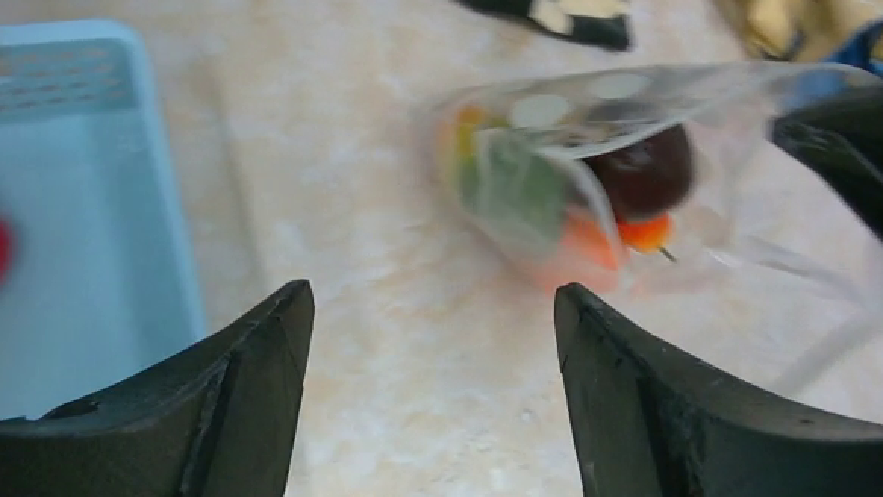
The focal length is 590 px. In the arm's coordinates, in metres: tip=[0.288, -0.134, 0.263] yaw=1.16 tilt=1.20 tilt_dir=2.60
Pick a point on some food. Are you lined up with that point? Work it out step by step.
Food: pixel (644, 176)
Spot straight below the gripper: (320, 364)
Offset right in the image ≈ 0.151 m
Offset up in the image ≈ 0.092 m
Image right, in the arm's axes = (cos(yaw), sin(yaw)) = (cos(1.16), sin(1.16)) = (0.399, 0.917)
Image up, in the arm's axes = (-sin(yaw), cos(yaw)) = (-0.917, 0.399)
Move = offset right · image right + offset up · image up = 0.151 · (0.399, 0.917) + 0.092 · (-0.917, 0.399) = (-0.024, 0.175) m
Target = tip + move = (0.288, -0.134) + (-0.024, 0.175) = (0.264, 0.041) m
Length of the move = √((-0.024)² + 0.175²) = 0.177 m
Lined up (within 0.02 m)? 0.177 ≥ 0.02, so no
